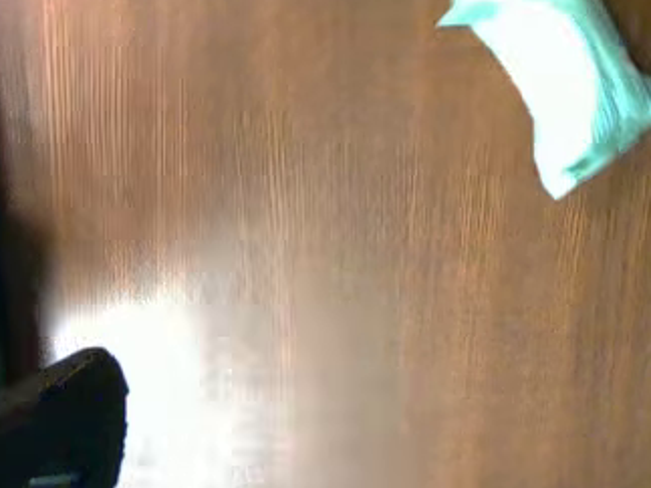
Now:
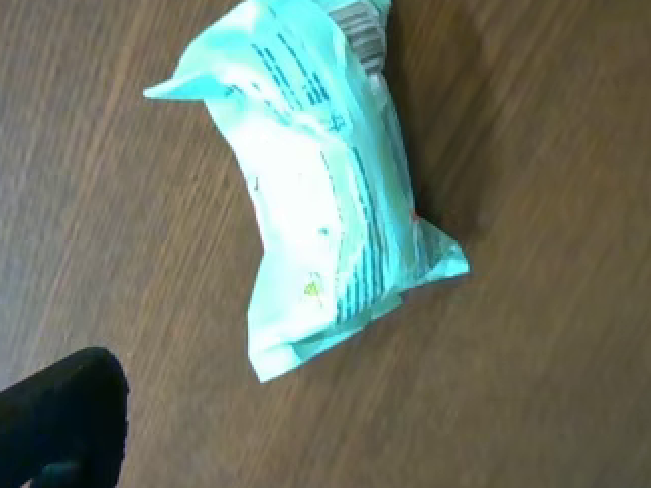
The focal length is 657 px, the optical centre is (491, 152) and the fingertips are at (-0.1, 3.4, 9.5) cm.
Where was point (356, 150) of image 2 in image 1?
[575, 19]
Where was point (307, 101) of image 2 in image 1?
out of view
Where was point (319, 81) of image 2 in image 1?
out of view
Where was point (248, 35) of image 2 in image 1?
out of view
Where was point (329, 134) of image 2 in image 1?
[555, 10]
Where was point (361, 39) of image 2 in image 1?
out of view
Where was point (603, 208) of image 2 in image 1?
out of view
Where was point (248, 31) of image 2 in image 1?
out of view
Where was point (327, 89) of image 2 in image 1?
out of view
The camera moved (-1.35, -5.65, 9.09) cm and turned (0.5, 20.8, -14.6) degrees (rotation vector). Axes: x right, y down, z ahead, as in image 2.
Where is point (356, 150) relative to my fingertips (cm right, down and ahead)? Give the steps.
Same point in image 1: (575, 19)
Lens distortion: small
Without the rotation = (575, 19) rotated by (-0.5, -20.8, 14.6) degrees = (367, 19)
Disparity in y = 19 - 150 = -131 px
Pixels from centre = 19 - 152 = -133 px
Depth = (focal length * move down - pixels from centre * move ahead) / disparity = (657 * (-5.65) - (-133) * 9.09) / (-131) = (-3712.05 - (-1208.97)) / (-131) = -2503.08 / (-131) = 19.1 cm
Right of the camera = (x - centre x) * depth / focal length = (356 - 491) * 19.1 / 657 = -3.9 cm
Down from the camera = (y - centre y) * depth / focal length = (150 - 152) * 19.1 / 657 = -0.1 cm
From the fingertips = (right, down, depth) - fingertips = (-3.9, -0.1, 19.1) - (-0.1, 3.4, 9.5) = (-3.8, -3.5, 9.6) cm
Between the fingers? no
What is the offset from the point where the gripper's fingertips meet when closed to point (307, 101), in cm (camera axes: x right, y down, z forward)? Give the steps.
Same point in image 1: out of view, so can't triangulate
Estimated depth ≈ 18.4 cm
Right of the camera = (x - centre x) * depth / focal length = (307 - 491) * 18.4 / 657 = -5.2 cm
Down from the camera = (y - centre y) * depth / focal length = (101 - 152) * 18.4 / 657 = -1.4 cm
From the fingertips = (right, down, depth) - fingertips = (-5.2, -1.4, 18.4) - (-0.1, 3.4, 9.5) = (-5.1, -4.8, 8.9) cm
Between the fingers? no
